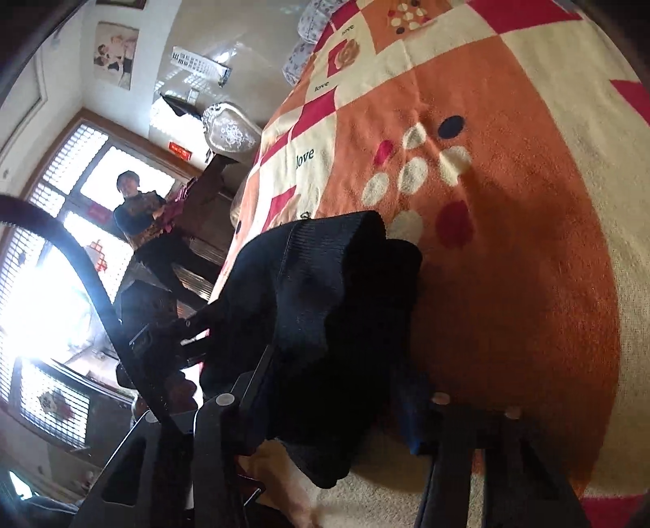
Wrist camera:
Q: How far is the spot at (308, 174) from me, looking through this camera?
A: 32.0cm.
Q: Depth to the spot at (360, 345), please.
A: 10.5cm.
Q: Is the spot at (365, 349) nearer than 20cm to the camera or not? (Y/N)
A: Y.
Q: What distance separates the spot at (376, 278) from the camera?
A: 11.5cm.
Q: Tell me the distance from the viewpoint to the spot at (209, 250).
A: 169.6cm.
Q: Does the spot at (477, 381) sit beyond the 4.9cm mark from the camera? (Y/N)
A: Y.
